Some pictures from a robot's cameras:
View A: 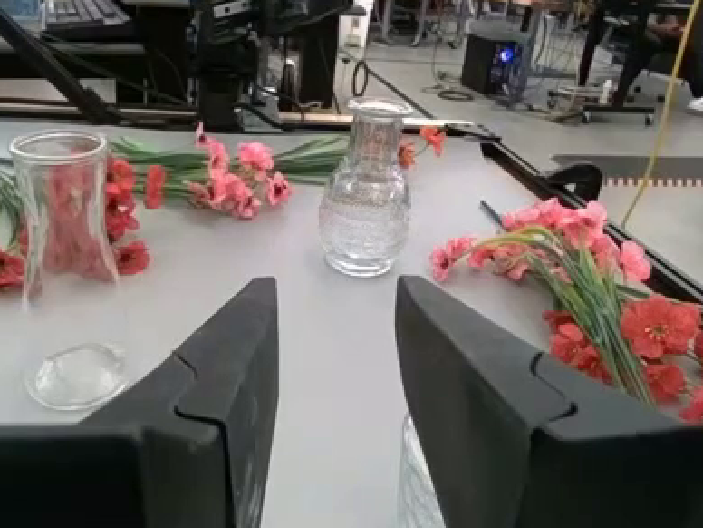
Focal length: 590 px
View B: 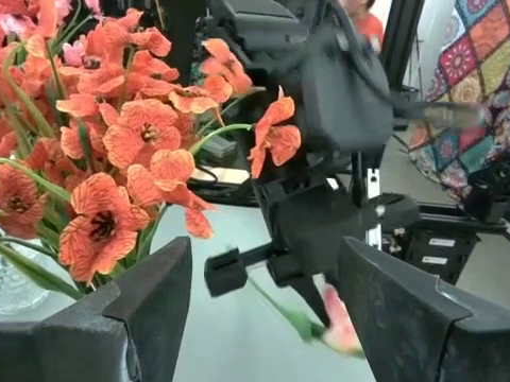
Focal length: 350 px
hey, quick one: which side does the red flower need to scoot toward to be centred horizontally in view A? left
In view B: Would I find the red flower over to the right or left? left
